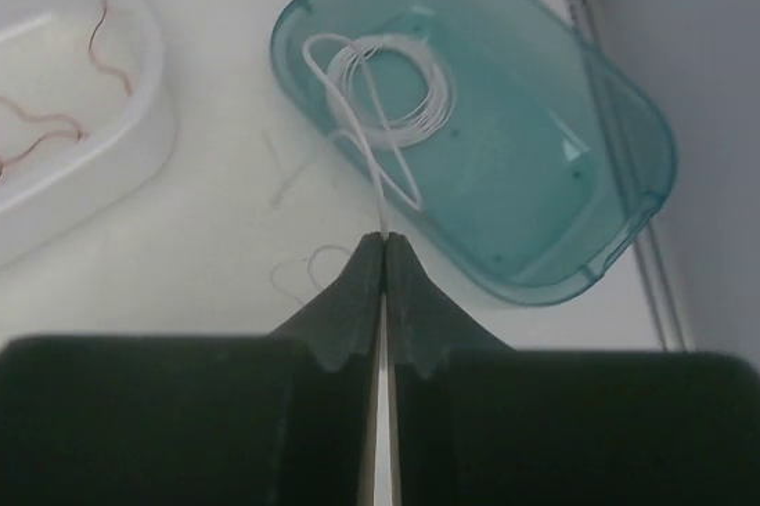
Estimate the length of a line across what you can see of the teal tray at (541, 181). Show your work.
Real size ≈ 21.2 cm
Opposite edges: (412, 173), (561, 19)
Size in the image = √((561 − 412)² + (173 − 19)²) = 214 px
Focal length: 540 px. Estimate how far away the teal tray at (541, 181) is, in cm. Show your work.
Depth = focal length × real size / size in the image = 540 × 21.2 / 214 = 53.5 cm
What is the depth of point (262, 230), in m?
0.509
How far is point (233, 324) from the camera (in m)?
0.477
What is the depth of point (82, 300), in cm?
47.1
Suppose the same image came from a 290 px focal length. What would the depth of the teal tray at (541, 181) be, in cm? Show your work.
Depth = focal length × real size / size in the image = 290 × 21.2 / 214 = 28.7 cm
